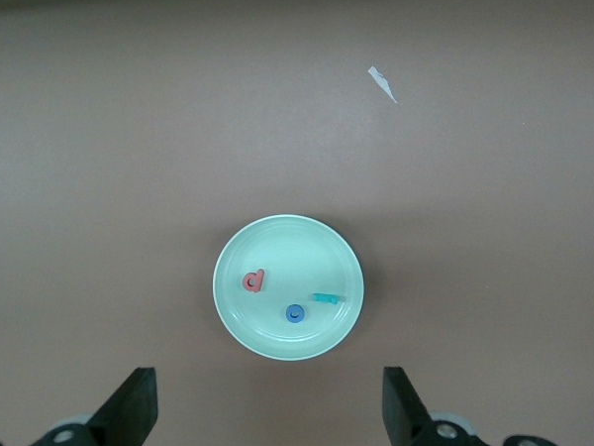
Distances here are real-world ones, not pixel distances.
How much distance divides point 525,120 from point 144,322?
1.887 ft

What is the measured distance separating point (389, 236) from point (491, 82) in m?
0.226

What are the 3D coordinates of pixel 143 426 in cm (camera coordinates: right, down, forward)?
(-5.5, 7.3, 13.5)

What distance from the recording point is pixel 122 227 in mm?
528

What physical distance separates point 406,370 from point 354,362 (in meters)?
0.072

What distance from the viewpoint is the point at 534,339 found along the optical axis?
0.514 m

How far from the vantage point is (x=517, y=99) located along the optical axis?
475mm

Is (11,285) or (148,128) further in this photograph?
(11,285)

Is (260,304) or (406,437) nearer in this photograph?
(406,437)

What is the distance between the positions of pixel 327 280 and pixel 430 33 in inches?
13.22

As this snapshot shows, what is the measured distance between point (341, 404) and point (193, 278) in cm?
27.7

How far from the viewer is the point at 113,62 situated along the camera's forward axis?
1.634 ft

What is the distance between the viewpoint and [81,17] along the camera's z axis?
0.493 meters

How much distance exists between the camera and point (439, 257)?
0.507 m

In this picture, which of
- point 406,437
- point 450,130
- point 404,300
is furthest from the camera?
point 404,300

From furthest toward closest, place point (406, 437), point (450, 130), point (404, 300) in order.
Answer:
point (404, 300)
point (450, 130)
point (406, 437)

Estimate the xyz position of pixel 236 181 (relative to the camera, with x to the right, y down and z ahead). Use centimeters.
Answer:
(-8.1, -5.4, 51.0)

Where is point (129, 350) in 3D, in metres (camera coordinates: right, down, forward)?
(-0.245, 0.186, 0.551)

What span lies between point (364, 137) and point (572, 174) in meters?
0.266

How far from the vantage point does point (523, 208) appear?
0.492 metres

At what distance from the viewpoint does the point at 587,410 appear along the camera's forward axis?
20.57 inches

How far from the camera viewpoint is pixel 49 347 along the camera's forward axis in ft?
1.831
